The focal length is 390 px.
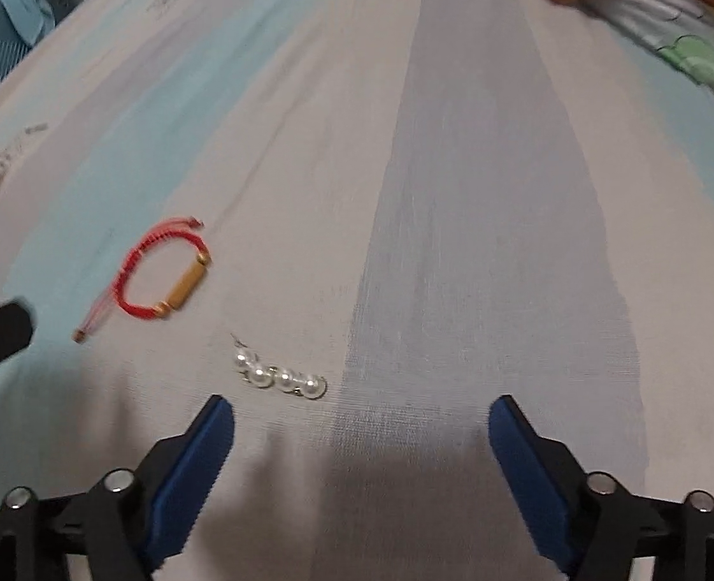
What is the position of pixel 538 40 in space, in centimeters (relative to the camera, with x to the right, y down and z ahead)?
(21.6, -30.3, 36.6)

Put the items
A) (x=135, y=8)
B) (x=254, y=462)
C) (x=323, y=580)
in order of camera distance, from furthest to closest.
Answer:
(x=135, y=8)
(x=254, y=462)
(x=323, y=580)

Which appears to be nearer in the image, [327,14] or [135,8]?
[327,14]

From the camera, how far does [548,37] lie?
0.372 meters

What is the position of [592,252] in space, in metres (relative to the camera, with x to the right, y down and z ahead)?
(0.138, -0.023, 0.201)

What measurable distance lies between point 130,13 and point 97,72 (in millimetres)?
287

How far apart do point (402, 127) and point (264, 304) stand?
0.170 metres

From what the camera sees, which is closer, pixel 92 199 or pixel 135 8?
pixel 92 199

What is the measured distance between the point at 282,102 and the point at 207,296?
196mm

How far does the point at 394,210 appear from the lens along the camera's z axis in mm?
227

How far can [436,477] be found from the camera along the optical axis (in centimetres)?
14.8

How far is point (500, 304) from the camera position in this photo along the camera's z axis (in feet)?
0.615

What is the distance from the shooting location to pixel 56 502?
0.201ft

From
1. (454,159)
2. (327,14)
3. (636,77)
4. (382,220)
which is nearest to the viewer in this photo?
(382,220)

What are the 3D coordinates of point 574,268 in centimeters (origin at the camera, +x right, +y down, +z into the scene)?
(12.1, -1.3, 19.6)

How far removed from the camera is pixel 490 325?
0.182 metres

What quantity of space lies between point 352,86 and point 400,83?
42mm

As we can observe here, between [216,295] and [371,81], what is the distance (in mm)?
239

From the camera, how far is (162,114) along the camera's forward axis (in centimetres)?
32.5

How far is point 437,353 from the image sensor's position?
177 millimetres

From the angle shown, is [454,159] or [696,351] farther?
[454,159]

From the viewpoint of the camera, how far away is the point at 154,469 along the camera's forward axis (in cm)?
7.5

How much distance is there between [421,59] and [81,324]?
0.367 meters
